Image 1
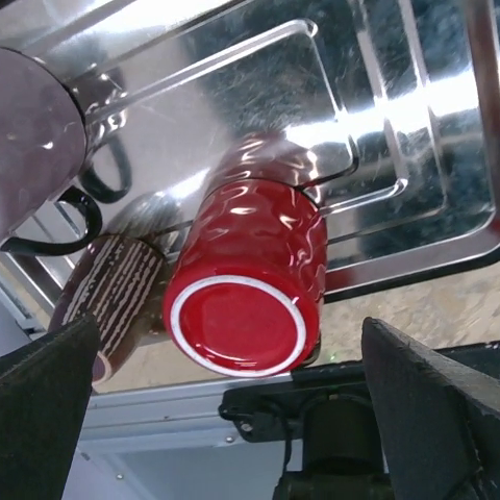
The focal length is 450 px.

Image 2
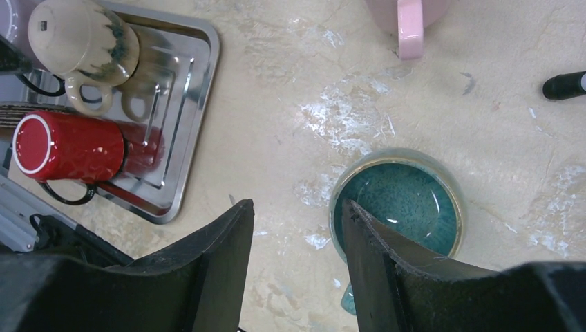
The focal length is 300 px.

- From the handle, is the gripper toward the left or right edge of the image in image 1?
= right
